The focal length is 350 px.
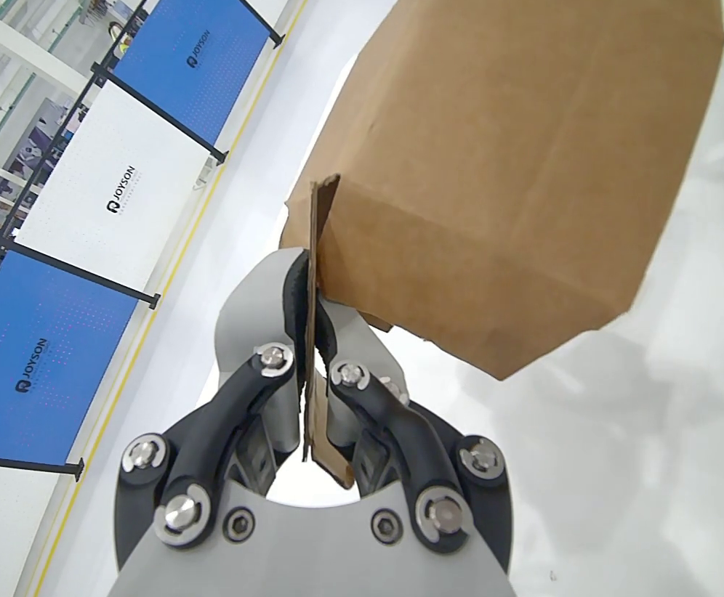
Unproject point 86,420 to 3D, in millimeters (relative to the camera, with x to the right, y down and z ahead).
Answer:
(-2021, 914, 2297)

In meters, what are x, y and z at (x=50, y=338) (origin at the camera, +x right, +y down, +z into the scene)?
(-2.137, 0.285, 2.081)

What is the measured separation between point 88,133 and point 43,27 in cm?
251.8

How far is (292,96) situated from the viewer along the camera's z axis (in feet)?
8.073

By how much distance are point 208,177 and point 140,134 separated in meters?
0.600

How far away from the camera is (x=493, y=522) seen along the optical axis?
6.8cm

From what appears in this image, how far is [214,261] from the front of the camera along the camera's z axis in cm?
216.8

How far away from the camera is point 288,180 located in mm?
1999

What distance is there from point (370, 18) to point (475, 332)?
2.792 metres

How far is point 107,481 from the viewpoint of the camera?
6.302 feet

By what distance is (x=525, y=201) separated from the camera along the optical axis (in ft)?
0.340

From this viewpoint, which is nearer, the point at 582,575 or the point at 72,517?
the point at 582,575

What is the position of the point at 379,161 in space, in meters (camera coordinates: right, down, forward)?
(0.005, -0.037, 0.093)

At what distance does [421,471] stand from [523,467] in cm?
24.3

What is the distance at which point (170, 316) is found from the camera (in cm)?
225.0

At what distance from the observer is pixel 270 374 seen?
0.085 meters

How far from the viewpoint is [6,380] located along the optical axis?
6.313ft

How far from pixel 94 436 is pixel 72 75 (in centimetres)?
280.3

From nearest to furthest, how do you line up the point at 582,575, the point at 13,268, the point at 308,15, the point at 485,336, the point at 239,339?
the point at 239,339, the point at 485,336, the point at 582,575, the point at 13,268, the point at 308,15

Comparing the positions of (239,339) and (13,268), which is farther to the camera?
(13,268)

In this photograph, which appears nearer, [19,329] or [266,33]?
[19,329]

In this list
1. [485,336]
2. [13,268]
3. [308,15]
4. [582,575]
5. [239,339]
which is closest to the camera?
[239,339]

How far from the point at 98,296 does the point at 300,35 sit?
9.125 feet
